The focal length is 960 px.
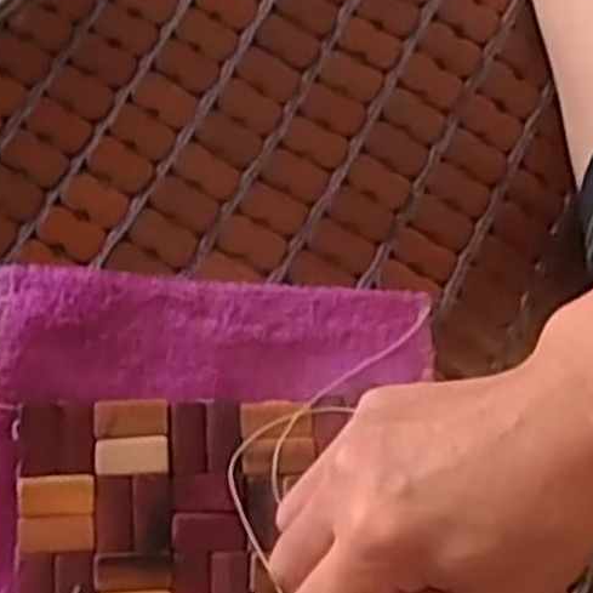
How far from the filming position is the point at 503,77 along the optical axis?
43.7 centimetres

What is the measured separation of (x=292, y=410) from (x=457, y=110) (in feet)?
0.516

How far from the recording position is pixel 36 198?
395 mm

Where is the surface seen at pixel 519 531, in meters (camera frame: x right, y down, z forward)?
(0.062, 0.065, 0.275)

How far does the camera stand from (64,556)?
1.137ft

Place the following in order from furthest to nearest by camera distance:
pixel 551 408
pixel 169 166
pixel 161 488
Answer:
pixel 169 166 → pixel 161 488 → pixel 551 408

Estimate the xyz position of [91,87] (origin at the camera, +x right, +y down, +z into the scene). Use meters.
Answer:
(-0.089, -0.091, 0.411)

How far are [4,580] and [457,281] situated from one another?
218 mm

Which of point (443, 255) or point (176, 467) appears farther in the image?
point (443, 255)

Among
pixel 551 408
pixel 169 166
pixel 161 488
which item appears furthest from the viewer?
pixel 169 166

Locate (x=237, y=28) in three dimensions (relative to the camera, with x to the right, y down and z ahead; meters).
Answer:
(-0.027, -0.120, 0.425)

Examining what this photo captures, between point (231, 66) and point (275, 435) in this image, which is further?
point (231, 66)

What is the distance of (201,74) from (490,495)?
230mm

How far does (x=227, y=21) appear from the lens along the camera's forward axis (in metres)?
0.427

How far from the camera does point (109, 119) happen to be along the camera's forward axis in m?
0.408

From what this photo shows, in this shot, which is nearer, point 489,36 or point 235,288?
point 235,288

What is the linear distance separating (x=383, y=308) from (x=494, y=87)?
0.394 ft

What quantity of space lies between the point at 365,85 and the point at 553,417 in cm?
19.9

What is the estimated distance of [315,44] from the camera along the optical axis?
429 mm

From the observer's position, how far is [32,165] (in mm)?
398

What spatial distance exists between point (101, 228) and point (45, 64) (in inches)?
3.10

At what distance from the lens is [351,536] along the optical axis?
280 mm

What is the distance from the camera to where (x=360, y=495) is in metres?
0.285
